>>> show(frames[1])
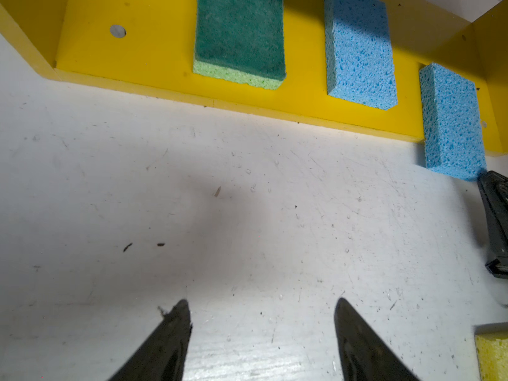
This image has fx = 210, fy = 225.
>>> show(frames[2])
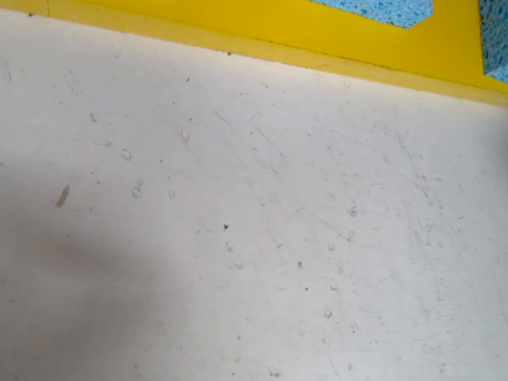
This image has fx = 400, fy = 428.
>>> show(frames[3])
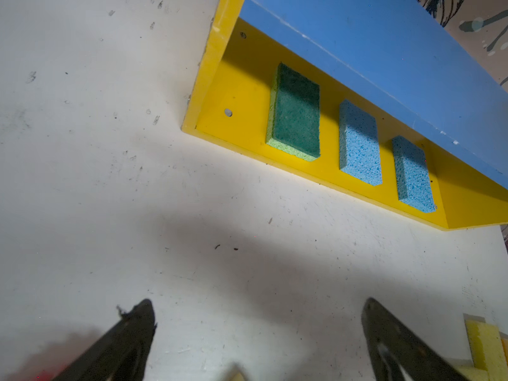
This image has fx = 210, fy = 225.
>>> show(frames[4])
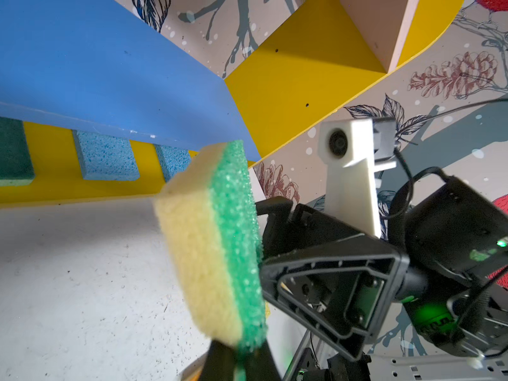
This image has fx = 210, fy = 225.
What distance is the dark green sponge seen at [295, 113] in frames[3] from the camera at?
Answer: 272 mm.
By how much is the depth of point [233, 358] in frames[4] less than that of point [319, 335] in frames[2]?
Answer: 119 mm.
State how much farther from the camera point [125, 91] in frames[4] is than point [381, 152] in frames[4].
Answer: 36 mm.
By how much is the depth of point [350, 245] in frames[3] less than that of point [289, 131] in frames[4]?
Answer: 134 mm.
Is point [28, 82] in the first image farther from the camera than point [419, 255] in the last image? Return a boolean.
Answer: False
